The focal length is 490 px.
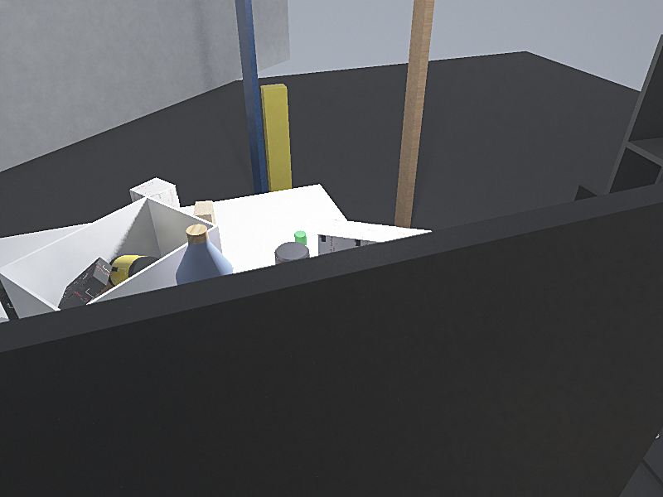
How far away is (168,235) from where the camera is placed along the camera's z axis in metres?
1.02

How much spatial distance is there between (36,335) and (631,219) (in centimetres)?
33.3

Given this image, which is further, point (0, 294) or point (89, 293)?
point (0, 294)

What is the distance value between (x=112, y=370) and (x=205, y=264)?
51.3cm

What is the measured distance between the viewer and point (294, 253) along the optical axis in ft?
3.36

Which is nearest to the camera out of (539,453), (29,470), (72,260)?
(29,470)

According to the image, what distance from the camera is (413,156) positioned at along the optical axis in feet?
8.07

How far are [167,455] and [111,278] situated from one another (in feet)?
2.27

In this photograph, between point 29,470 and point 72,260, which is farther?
point 72,260

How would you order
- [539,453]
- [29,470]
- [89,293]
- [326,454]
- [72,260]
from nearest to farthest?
[29,470], [326,454], [539,453], [89,293], [72,260]

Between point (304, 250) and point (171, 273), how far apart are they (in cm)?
29.0

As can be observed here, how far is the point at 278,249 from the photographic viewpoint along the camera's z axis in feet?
3.40

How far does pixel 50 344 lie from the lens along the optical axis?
21.1cm

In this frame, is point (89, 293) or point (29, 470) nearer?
point (29, 470)

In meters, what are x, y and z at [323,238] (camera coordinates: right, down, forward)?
(-0.013, -0.015, 0.798)

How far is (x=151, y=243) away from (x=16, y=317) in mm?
285

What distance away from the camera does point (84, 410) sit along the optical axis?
238 mm

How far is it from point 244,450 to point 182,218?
2.368 ft

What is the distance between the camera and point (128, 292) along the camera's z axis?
78.3 centimetres

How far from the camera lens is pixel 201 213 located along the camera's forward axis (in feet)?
4.03

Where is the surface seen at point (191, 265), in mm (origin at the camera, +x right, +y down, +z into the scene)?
(-208, 25, 735)

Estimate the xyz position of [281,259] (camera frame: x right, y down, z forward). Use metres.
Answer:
(-0.103, 0.023, 1.013)

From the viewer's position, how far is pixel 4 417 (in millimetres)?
224
